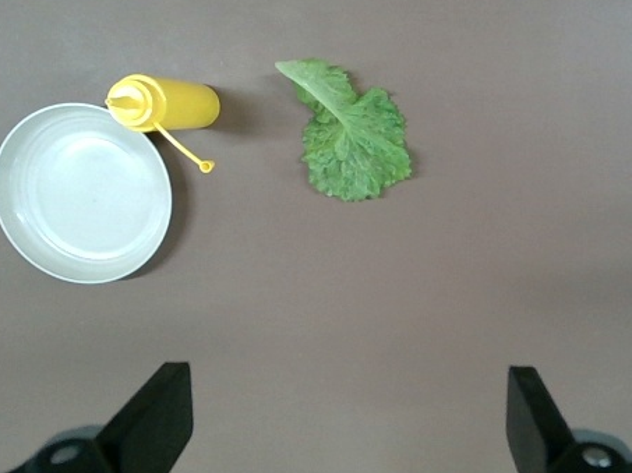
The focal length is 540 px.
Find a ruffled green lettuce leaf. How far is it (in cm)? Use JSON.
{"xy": [349, 134], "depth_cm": 56.4}
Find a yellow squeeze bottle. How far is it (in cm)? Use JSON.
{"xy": [166, 103], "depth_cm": 45.5}
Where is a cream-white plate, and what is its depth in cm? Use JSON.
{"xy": [83, 196], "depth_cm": 59.7}
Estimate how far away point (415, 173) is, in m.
0.587
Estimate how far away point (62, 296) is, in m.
0.623
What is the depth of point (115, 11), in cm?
57.4
